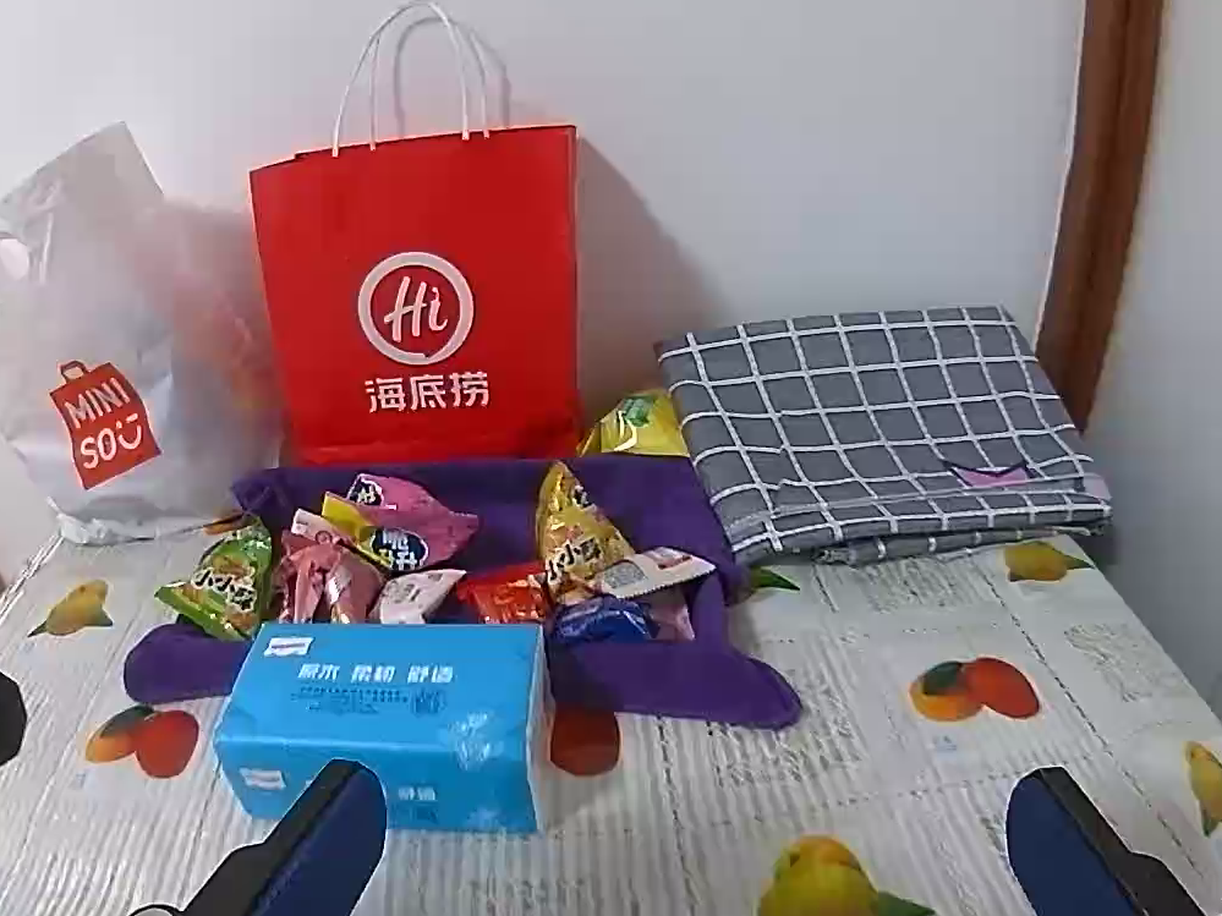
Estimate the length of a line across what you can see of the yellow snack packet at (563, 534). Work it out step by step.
Real size ~ 4.8 cm
Edges: (539, 554), (597, 507)
Size in the image = sqrt((597 - 539)**2 + (554 - 507)**2) = 75 px
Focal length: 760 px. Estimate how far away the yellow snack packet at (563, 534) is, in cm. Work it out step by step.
Distance = focal length * real size / size in the image = 760 * 4.8 / 75 = 48.6 cm
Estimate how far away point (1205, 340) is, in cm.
51.4
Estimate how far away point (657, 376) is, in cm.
66.3
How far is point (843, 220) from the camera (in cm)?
60.7
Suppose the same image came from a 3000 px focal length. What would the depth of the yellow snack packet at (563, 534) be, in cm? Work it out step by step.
Distance = focal length * real size / size in the image = 3000 * 4.8 / 75 = 192.0 cm
